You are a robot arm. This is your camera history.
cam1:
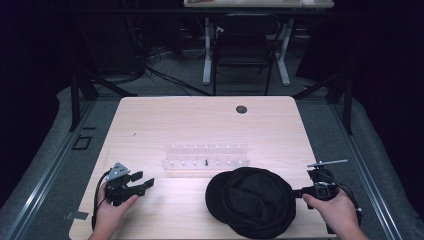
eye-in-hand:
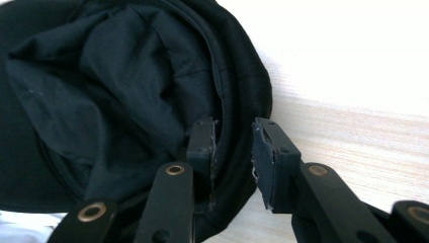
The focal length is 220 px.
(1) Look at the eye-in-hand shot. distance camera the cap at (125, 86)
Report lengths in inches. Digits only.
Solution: 5.9
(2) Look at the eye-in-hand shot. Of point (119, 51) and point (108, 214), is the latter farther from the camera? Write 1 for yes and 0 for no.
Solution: 0
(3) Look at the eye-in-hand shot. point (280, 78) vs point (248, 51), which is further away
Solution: point (280, 78)
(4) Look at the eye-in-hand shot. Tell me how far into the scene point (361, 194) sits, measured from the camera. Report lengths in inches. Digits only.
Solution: 6.2
